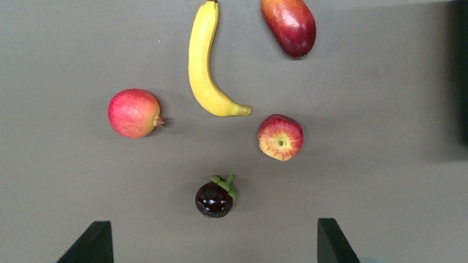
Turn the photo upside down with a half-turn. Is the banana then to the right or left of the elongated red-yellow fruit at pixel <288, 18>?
Right
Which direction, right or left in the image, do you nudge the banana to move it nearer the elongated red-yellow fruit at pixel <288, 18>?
Right
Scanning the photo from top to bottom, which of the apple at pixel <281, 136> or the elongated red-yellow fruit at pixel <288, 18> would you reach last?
The apple
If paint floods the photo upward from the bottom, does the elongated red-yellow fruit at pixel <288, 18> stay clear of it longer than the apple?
Yes
